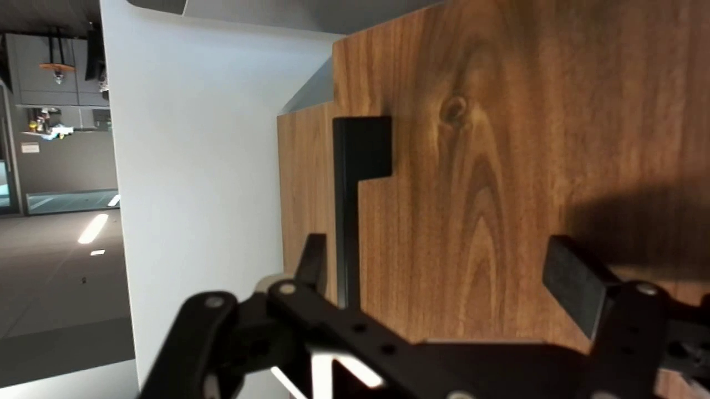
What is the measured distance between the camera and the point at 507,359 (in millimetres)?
90

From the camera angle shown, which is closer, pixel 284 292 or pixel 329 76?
pixel 284 292

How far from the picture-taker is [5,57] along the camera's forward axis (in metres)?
5.008

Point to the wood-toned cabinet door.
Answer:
[477,166]

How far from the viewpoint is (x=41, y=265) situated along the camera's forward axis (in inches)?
162.35

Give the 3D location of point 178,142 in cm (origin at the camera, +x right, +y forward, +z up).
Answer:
(-35.5, 80.6, 11.7)

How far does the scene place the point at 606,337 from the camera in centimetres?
8.9

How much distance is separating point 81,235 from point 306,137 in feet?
18.776

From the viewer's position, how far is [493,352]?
0.304 ft

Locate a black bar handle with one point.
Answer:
(347, 211)

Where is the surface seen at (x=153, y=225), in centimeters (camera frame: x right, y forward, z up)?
(-40.5, 80.6, -4.9)

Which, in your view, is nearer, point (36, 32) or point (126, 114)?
point (126, 114)

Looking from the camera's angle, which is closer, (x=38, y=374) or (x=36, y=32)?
(x=38, y=374)

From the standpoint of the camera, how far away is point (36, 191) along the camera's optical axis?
19.787ft

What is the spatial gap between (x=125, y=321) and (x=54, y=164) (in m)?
5.244

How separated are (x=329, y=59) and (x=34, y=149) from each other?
685.1cm

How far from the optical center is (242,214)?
876 mm

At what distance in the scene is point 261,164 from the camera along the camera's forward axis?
2.890 feet

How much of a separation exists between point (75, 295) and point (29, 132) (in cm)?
390.8
